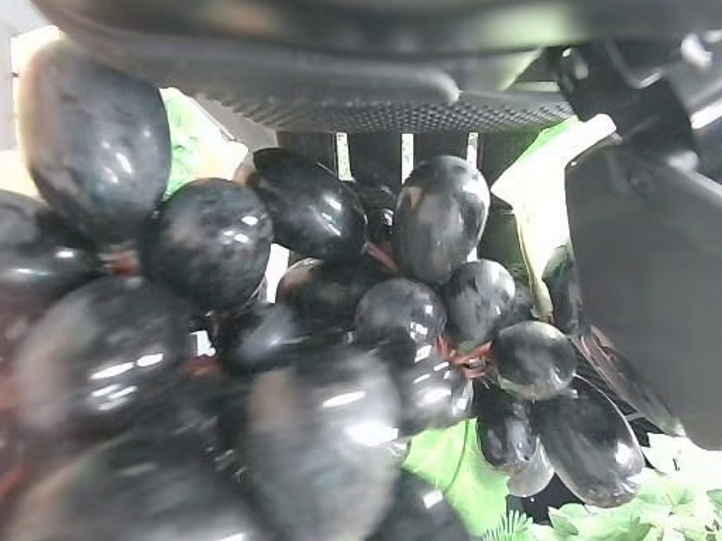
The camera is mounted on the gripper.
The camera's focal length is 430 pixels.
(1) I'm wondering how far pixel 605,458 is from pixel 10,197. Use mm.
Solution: Straight line: 121 mm.
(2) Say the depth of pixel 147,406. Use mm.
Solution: Looks like 69 mm.
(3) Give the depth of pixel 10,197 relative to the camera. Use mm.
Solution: Its depth is about 71 mm.
